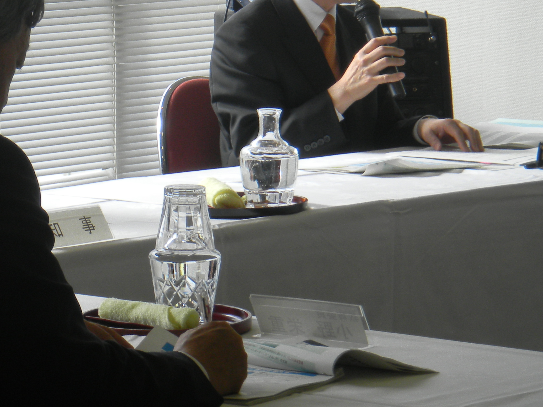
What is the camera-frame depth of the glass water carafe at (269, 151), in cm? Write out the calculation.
Opposite edges: (267, 107), (267, 206)
Physical span across the view ≈ 17.0 cm
Span in pixels = 206 − 107 = 99 px
Focal length ≈ 3660 px
Depth = focal length × physical span / span in pixels = 3660 × 17.0 / 99 = 628.5 cm
